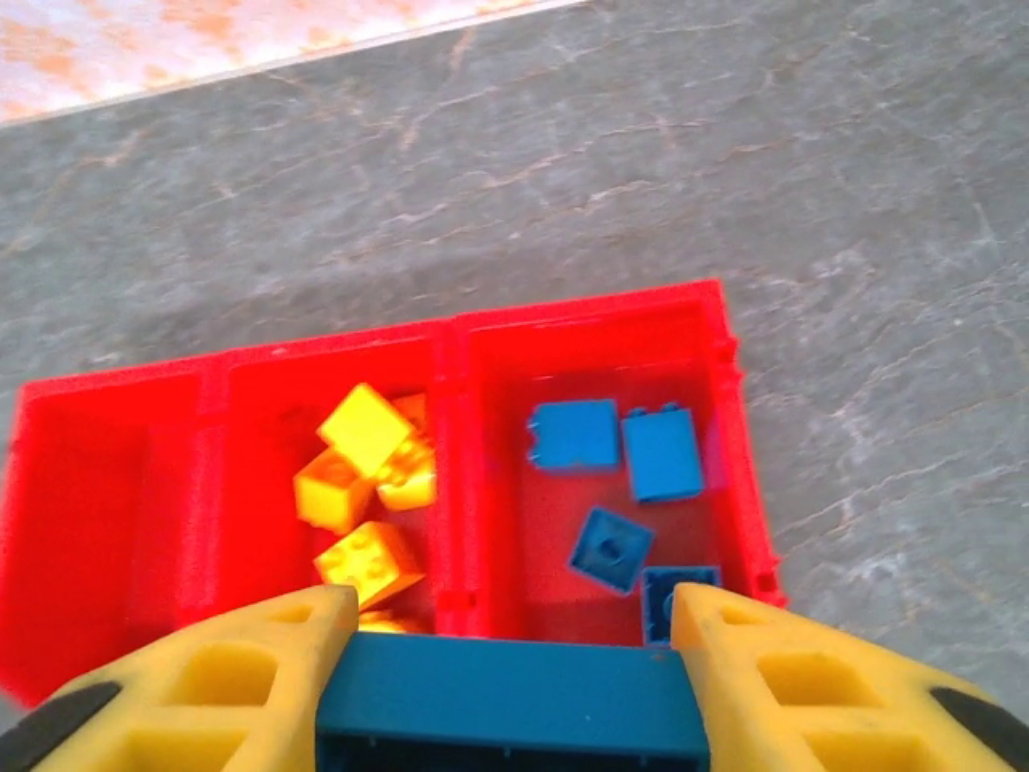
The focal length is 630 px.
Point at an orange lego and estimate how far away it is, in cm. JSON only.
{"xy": [373, 558], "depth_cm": 30.2}
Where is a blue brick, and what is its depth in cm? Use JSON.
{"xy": [576, 433], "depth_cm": 30.4}
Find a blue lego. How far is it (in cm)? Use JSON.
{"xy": [613, 546], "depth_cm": 29.8}
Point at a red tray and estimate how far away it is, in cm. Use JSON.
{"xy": [148, 523], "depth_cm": 38.0}
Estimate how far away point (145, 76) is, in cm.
49.8
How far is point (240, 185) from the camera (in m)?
0.44
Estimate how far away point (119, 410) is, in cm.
35.7
